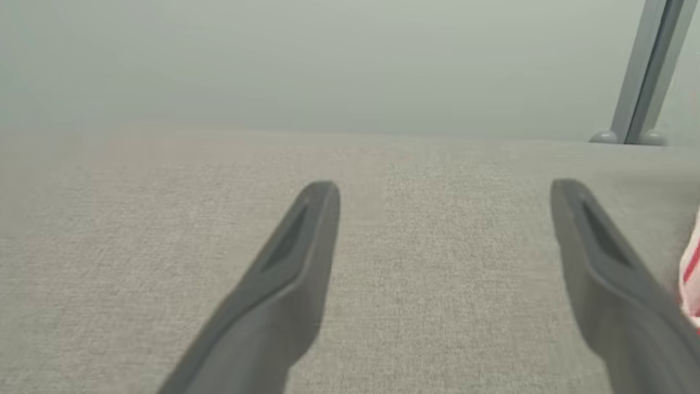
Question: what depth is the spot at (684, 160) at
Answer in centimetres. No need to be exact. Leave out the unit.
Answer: 38

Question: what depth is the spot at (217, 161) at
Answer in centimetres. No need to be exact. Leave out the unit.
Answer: 38

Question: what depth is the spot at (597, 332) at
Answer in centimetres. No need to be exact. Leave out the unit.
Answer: 8

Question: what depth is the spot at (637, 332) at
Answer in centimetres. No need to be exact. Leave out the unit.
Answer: 7

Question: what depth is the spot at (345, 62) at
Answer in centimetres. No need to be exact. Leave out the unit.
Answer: 67

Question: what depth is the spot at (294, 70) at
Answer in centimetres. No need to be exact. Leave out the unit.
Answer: 68

